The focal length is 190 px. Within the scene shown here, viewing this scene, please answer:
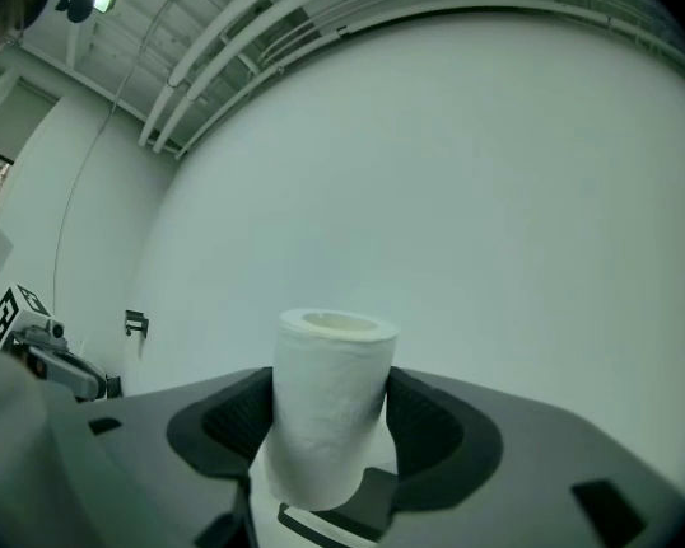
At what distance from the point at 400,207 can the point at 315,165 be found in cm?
22.2

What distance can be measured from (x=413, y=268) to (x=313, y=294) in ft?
0.472

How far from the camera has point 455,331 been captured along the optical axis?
191 millimetres

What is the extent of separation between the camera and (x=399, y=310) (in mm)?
223

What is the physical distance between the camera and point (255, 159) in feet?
1.715

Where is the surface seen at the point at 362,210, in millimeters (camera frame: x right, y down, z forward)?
(31, -98, 287)

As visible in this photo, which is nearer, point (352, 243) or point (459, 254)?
point (459, 254)

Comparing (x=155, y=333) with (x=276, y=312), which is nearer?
(x=276, y=312)

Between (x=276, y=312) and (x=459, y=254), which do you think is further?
(x=276, y=312)

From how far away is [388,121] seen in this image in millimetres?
322

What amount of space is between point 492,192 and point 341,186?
23.1cm

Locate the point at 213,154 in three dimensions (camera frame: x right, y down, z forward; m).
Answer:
(-0.709, -0.674, 0.837)

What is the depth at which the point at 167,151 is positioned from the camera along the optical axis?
1.385m

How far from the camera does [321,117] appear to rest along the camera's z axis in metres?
0.432

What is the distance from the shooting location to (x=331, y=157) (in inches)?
14.07

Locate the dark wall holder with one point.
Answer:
(336, 520)

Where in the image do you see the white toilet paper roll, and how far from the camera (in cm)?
[329,407], 7.4 cm

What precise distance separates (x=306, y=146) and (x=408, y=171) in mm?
278

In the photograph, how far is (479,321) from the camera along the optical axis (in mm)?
182
